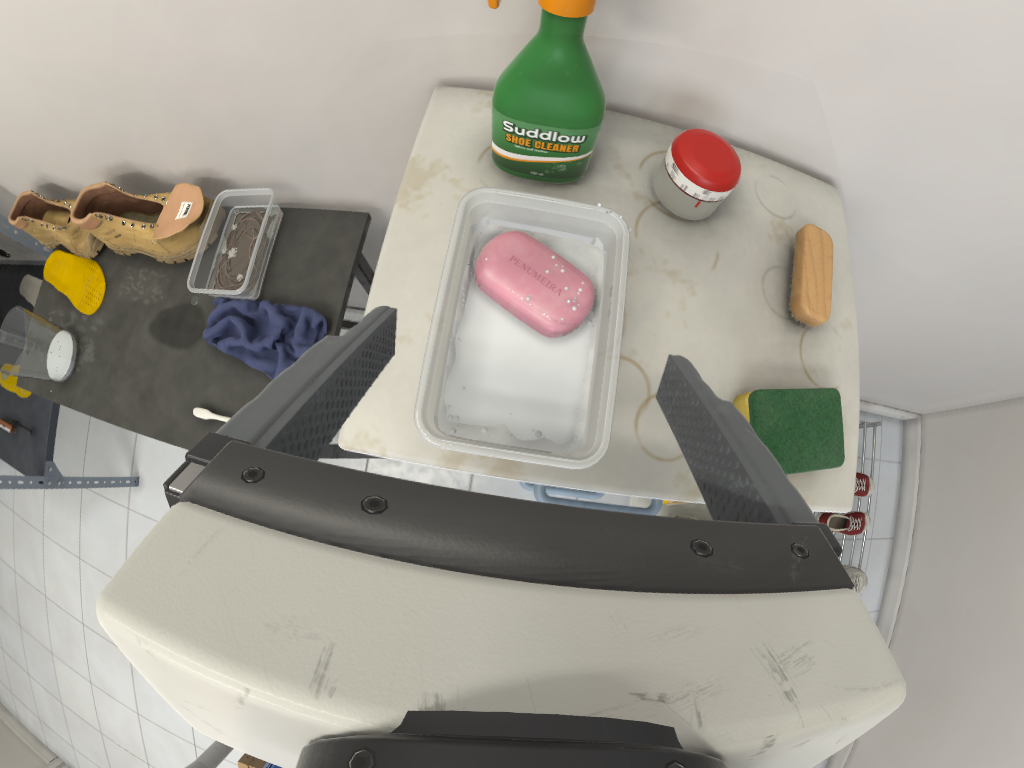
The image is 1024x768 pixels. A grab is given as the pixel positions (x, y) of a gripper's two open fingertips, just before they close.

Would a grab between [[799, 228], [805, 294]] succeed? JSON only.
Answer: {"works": false, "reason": "finger_hits_object"}

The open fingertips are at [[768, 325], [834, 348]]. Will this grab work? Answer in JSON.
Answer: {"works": false, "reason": "slips"}

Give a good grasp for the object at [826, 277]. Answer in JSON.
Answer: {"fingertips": [[772, 292], [819, 337]]}

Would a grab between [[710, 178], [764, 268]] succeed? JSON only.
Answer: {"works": false, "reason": "finger_hits_object"}

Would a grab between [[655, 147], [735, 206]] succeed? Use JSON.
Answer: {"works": true}

